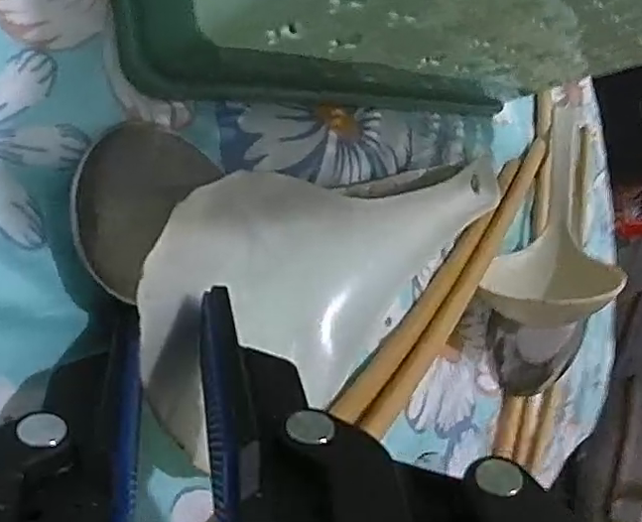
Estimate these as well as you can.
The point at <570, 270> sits 22.5 cm from the camera.
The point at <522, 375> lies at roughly 23.6 cm from the camera.
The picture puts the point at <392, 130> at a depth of 18.4 cm.
